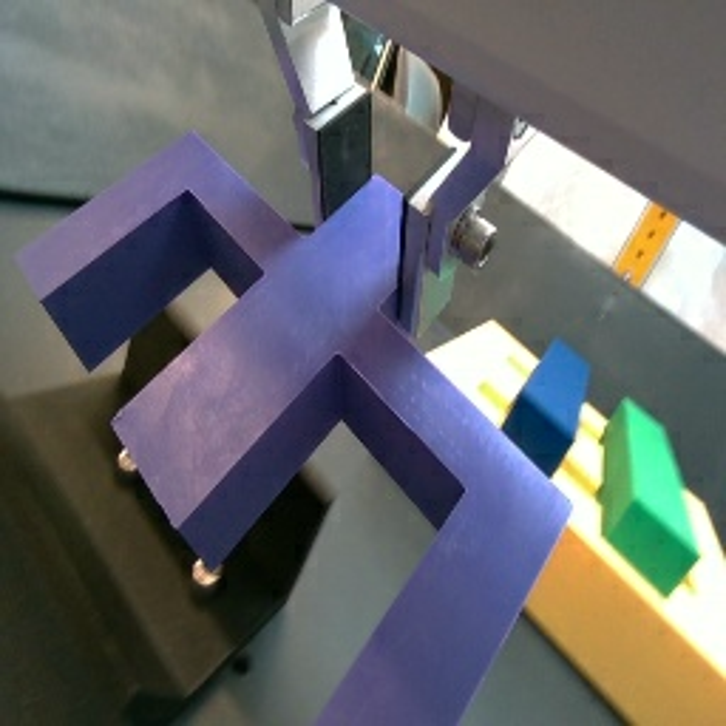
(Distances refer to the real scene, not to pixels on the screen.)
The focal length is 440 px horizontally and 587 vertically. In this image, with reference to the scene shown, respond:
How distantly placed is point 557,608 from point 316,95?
24.2cm

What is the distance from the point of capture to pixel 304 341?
175 mm

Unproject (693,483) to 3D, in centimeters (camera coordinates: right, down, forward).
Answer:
(35.6, 9.6, 46.1)

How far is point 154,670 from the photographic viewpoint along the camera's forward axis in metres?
0.130

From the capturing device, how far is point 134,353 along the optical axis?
215 mm

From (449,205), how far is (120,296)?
0.161 meters

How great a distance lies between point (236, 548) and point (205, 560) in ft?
0.075

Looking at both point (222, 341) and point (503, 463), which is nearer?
point (503, 463)

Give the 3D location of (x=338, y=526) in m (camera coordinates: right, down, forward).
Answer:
(-0.009, 0.066, 0.238)

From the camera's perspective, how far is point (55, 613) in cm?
14.3

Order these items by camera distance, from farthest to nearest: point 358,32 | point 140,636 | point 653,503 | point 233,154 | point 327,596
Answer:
point 358,32
point 233,154
point 653,503
point 327,596
point 140,636

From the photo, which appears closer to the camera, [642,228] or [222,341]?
[222,341]

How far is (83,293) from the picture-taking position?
200mm

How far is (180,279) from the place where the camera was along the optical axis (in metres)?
0.239

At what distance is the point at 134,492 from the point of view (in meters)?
0.181

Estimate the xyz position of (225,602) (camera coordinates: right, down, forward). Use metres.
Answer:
(-0.050, 0.069, 0.169)

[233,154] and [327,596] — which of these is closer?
[327,596]

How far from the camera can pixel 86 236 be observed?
0.201 meters

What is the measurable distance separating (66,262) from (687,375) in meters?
0.552

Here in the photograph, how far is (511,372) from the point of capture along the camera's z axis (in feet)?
1.263

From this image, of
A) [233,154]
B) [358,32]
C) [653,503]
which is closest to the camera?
[653,503]

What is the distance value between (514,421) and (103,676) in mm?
229

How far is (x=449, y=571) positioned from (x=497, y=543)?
1.8 centimetres
